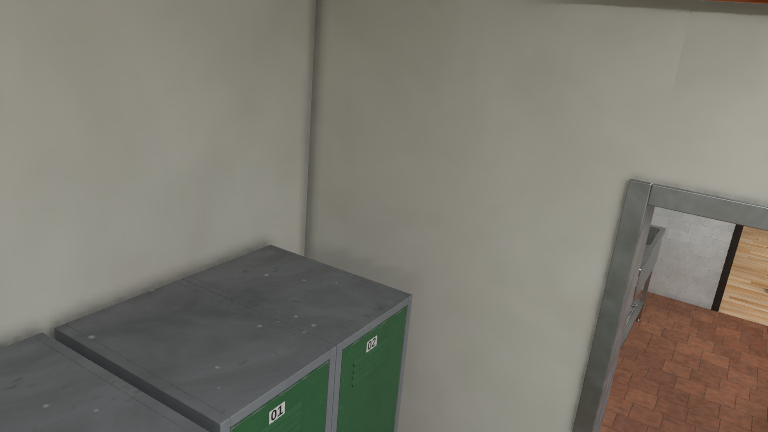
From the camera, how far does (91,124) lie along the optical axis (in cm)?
110.7

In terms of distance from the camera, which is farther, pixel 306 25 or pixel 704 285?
pixel 704 285

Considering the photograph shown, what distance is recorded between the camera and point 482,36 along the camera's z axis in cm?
133.4

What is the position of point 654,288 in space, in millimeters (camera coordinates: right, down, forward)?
(2731, 732, 5989)

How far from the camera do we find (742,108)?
1100 mm

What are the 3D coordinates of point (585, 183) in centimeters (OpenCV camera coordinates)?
(43.7, -7.0, 128.5)

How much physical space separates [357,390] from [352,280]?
0.276 metres

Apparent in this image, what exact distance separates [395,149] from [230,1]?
52.3cm

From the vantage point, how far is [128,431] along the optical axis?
0.880 m

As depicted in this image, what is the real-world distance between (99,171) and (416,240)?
0.769m

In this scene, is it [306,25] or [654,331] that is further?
[654,331]

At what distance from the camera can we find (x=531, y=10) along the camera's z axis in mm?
1264

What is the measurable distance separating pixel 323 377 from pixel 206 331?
0.813 ft

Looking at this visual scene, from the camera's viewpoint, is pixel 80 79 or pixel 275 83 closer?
pixel 80 79

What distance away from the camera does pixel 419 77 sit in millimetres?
1441

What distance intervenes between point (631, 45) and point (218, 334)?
3.259ft

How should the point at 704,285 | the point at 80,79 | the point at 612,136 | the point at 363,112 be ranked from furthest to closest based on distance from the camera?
the point at 704,285 > the point at 363,112 > the point at 612,136 > the point at 80,79

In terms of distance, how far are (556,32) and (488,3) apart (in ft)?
0.553

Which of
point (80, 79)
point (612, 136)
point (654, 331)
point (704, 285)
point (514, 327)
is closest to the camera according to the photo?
point (80, 79)

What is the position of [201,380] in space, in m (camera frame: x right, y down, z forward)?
(-0.312, 0.281, 1.014)

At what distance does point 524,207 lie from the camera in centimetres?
137.3

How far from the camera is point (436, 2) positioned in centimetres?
137.4

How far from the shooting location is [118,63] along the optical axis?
1123 mm
